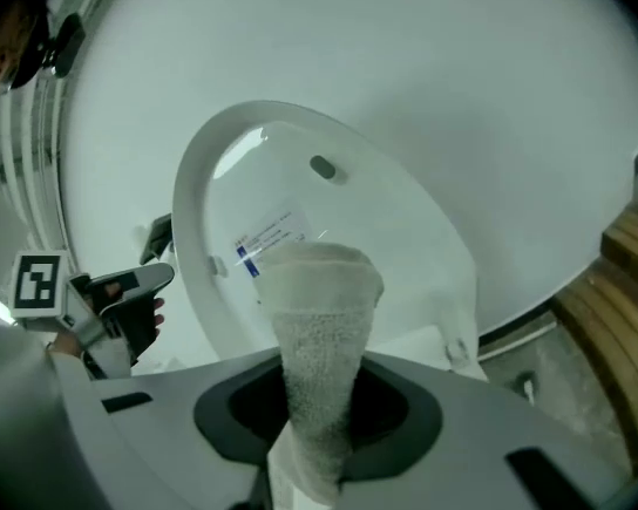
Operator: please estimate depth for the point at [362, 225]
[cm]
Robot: 22.4 cm
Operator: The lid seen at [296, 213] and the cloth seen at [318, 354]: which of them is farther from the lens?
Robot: the lid
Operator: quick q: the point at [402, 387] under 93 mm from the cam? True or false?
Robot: true
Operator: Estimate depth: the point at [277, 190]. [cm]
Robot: 24.4 cm
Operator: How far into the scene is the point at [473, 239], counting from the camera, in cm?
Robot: 22.8 cm
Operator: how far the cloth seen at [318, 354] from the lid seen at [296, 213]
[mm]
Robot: 204 mm
